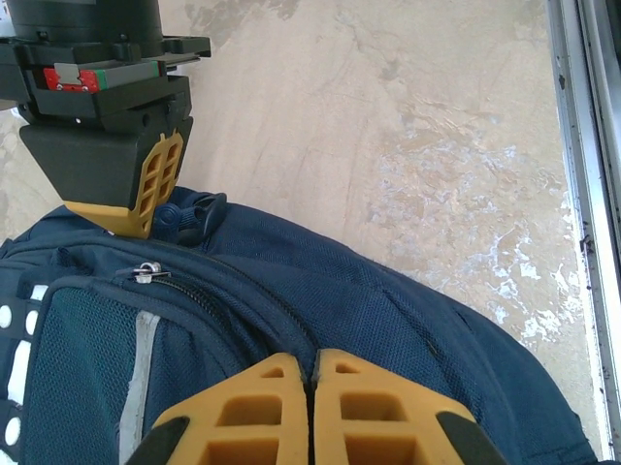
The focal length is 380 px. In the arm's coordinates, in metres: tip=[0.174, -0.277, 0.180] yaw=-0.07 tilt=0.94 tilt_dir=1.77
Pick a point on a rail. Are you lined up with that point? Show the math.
Rail: pixel (582, 145)
Going straight down, the gripper lands at: (409, 393)
Offset right in the picture ≈ 0.137 m
Offset up in the picture ≈ 0.159 m
Picture right, in the arm's axes = (cos(yaw), sin(yaw)) = (cos(-0.07), sin(-0.07)) = (0.998, -0.070)
Picture up, in the arm's axes = (-sin(yaw), cos(yaw)) = (0.070, 0.998)
Move = offset right × picture right + offset up × picture up = 0.137 × (0.998, -0.070) + 0.159 × (0.070, 0.998) = (0.148, 0.149) m
Target = tip + move = (0.174, -0.277) + (0.148, 0.149) = (0.322, -0.128) m
Length of the move = √(0.148² + 0.149²) = 0.210 m
Lined up (within 0.02 m)? 0.210 ≥ 0.02, so no
